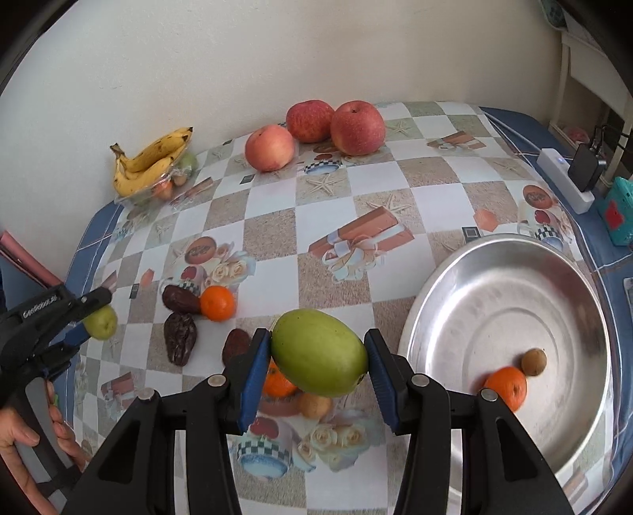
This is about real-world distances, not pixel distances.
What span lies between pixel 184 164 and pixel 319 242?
308 mm

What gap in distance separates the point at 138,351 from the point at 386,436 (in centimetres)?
28.8

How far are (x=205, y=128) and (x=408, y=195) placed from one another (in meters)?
0.401

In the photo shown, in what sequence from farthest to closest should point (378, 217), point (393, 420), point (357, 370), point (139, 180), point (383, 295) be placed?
point (139, 180) → point (378, 217) → point (383, 295) → point (357, 370) → point (393, 420)

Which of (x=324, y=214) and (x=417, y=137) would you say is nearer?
(x=324, y=214)

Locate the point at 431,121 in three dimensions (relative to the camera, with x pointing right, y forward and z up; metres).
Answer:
(0.185, 0.302, 0.241)

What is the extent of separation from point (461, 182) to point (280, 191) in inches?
8.49

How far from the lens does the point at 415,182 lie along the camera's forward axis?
241 mm

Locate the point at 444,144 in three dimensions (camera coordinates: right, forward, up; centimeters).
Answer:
(18.4, 27.8, 18.3)

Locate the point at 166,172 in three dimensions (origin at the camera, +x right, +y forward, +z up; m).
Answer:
(-0.246, 0.321, 0.165)

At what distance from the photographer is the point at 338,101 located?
355 mm

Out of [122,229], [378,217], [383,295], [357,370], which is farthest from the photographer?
[122,229]

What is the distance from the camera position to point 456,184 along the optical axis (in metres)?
0.226

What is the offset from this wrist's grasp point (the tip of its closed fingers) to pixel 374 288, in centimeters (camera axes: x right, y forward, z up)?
(5.0, 7.6, 2.2)

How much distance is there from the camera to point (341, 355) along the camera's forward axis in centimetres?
9.3

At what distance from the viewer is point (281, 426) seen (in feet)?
0.546

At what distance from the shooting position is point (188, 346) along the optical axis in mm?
205

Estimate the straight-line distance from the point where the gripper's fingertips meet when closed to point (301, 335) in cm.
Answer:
3.4

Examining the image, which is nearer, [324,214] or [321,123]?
[324,214]

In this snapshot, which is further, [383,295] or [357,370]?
[383,295]

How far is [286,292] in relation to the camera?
0.736 feet

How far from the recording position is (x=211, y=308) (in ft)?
0.673

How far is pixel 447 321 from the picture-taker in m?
0.174

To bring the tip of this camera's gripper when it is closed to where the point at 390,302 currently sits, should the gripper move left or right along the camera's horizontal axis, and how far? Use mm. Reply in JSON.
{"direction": "right", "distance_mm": 62}

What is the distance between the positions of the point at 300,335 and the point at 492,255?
0.178 m

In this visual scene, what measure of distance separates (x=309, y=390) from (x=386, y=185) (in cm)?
22.6

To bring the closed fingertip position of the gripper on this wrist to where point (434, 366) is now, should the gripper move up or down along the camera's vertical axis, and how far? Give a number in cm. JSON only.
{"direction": "down", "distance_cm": 3.6}
